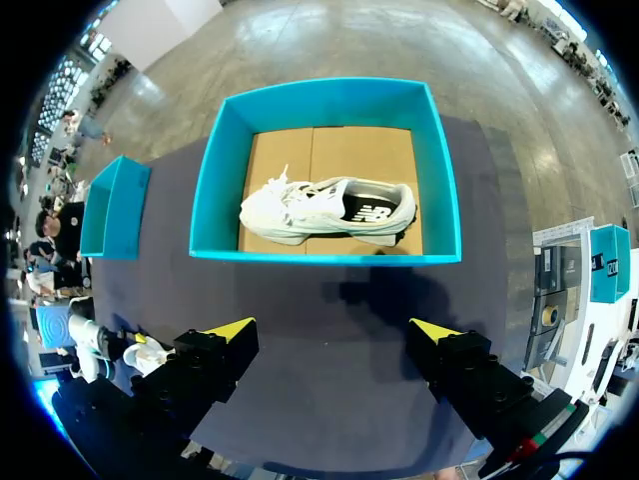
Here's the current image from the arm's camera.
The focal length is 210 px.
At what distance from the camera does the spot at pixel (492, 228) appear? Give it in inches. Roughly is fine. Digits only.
14
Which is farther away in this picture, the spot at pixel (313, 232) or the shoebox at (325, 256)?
spot at pixel (313, 232)
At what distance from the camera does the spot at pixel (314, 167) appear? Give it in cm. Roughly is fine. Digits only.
39
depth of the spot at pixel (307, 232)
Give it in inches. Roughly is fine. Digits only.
12
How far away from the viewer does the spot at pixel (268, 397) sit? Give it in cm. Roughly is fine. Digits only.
36
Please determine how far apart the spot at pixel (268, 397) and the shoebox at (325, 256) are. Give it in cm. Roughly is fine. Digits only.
37
